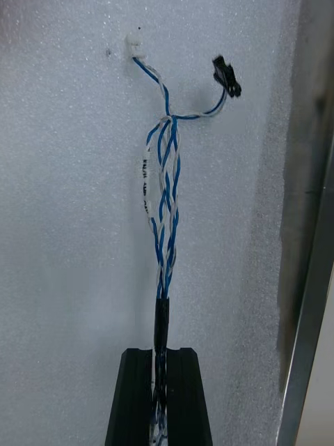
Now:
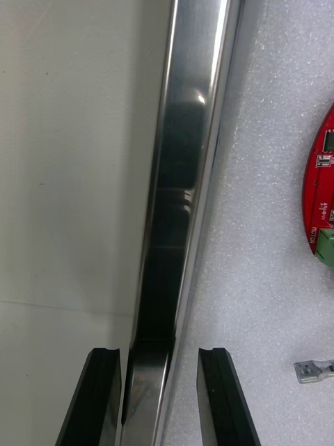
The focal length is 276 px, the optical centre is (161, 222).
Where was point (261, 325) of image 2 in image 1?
out of view
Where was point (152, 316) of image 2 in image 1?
out of view
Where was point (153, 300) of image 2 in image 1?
out of view
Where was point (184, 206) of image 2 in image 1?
out of view
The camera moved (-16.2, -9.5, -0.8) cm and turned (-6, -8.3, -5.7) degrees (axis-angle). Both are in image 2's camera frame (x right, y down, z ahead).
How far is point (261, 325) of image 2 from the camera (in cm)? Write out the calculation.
In image 1: out of view, so can't triangulate
Estimated depth: about 10.8 cm
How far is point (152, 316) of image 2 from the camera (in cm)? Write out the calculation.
In image 1: out of view, so can't triangulate
Estimated depth: about 8.0 cm
